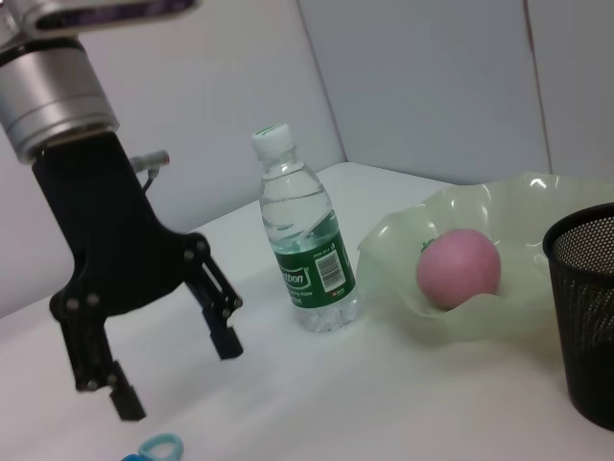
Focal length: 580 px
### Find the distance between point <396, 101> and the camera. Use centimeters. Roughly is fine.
75 cm

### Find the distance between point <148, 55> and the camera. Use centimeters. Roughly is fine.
79 cm

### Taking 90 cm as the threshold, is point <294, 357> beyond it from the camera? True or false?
false

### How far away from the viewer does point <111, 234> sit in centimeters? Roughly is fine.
32 cm

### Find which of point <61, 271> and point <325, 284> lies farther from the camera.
point <61, 271>

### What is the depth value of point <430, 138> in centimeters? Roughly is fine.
73 cm

